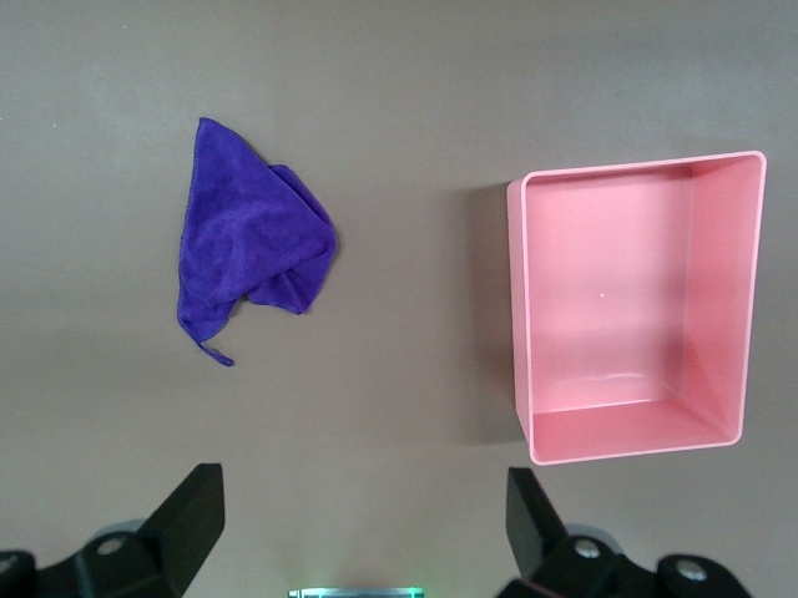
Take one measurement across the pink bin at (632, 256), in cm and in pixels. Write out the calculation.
Physical size ≈ 33.4 cm
Edge pixels: (635, 164), (647, 453)
Size in the image = √((647 − 635)² + (453 − 164)²) = 289 px
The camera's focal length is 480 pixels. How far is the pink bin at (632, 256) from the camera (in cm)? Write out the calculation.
Depth = focal length × physical size / size in the image = 480 × 33.4 / 289 = 55.5 cm
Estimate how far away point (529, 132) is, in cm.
55.0
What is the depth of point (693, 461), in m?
0.66
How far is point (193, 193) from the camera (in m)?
0.55
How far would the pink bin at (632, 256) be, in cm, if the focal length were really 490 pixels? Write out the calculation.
Depth = focal length × physical size / size in the image = 490 × 33.4 / 289 = 56.6 cm
